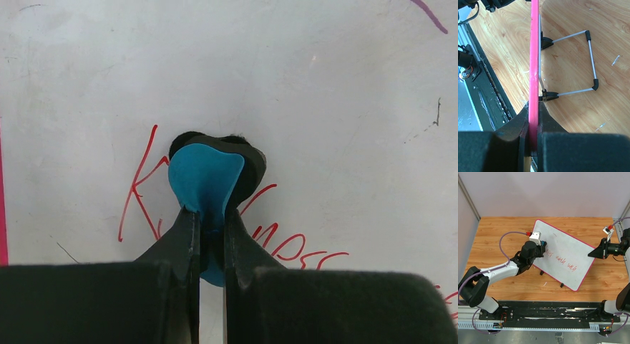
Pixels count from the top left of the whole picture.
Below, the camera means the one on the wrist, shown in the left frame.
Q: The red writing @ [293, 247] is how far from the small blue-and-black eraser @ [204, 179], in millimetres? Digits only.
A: 64
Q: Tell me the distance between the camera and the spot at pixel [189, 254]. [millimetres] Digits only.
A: 85
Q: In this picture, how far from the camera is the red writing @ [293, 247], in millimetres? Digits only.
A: 154
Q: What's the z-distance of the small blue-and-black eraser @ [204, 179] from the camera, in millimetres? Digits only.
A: 120
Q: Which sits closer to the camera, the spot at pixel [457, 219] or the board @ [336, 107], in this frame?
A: board @ [336, 107]
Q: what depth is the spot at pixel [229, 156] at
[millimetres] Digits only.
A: 119
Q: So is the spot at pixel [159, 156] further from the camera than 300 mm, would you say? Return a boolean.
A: False
